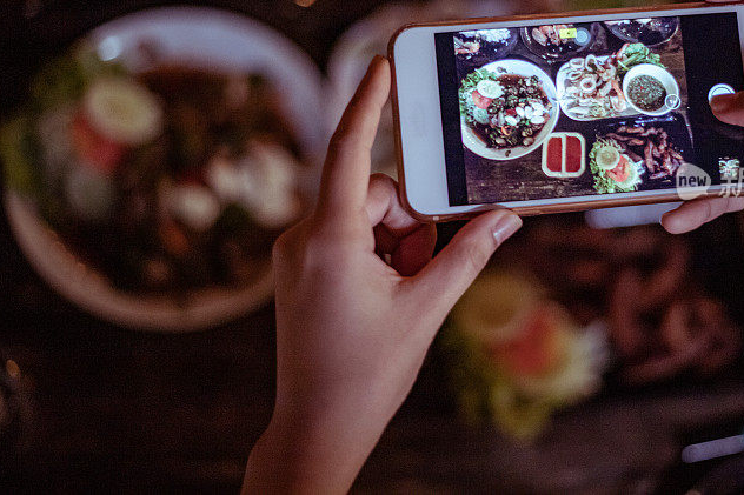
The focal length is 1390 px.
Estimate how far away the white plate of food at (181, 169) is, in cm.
62.6
